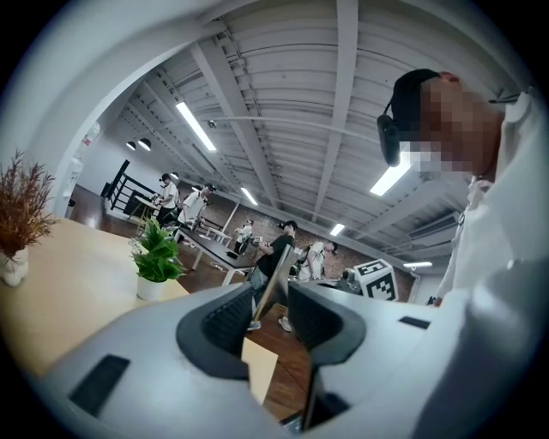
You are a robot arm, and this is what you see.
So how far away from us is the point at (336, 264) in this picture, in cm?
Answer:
413.8 centimeters
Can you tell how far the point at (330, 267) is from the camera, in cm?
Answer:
414.7 centimeters
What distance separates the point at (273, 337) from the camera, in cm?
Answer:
137.4 centimeters
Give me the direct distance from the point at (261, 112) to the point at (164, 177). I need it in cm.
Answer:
259.8 centimeters
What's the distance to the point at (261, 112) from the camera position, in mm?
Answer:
1769 millimeters
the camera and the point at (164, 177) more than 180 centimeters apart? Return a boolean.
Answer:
True
